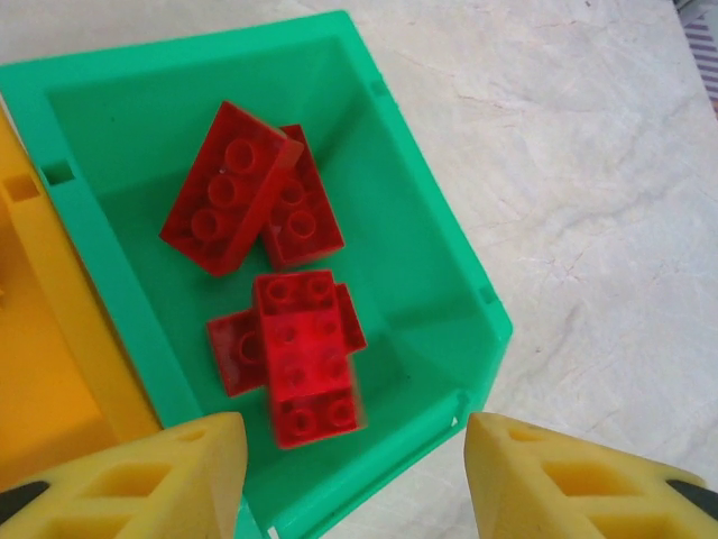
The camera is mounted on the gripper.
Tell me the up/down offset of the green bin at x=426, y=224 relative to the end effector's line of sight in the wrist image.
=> About 1.4 centimeters up.
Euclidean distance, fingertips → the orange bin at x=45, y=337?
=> 14.6 centimeters from the fingertips.
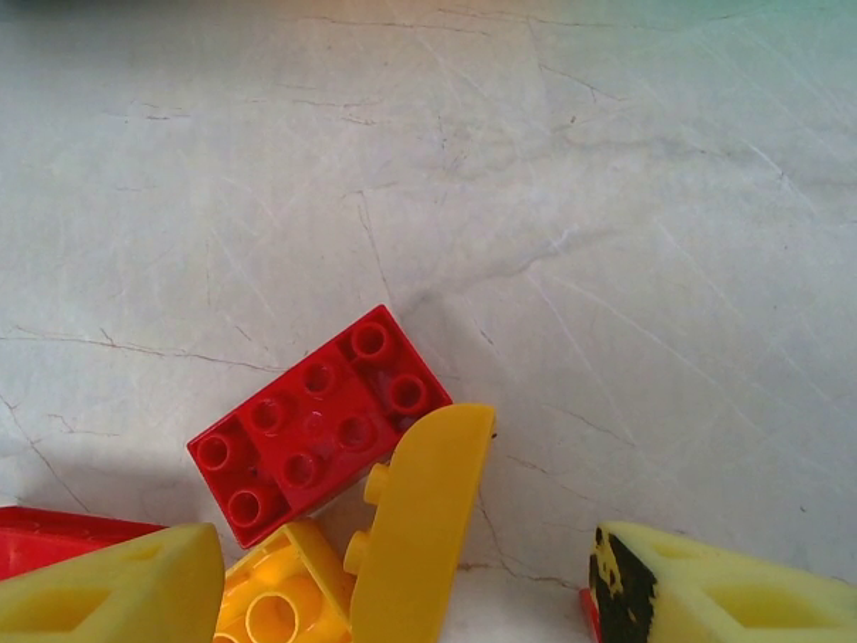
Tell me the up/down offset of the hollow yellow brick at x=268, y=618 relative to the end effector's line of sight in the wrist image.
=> About 4.4 centimeters down.
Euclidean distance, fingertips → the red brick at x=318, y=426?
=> 5.2 centimeters from the fingertips.
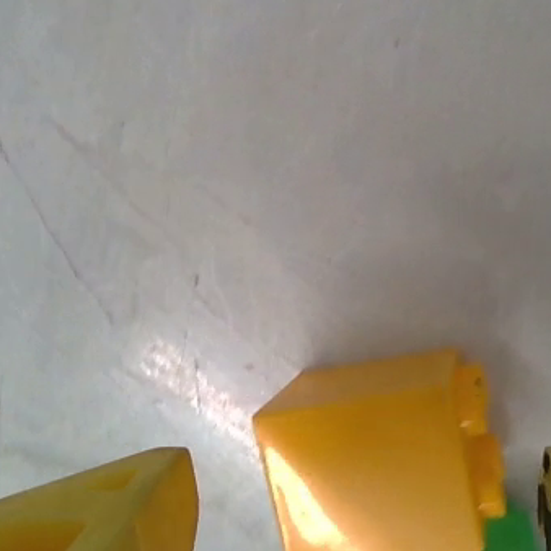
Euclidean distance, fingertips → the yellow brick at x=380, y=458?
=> 2.5 centimeters from the fingertips.
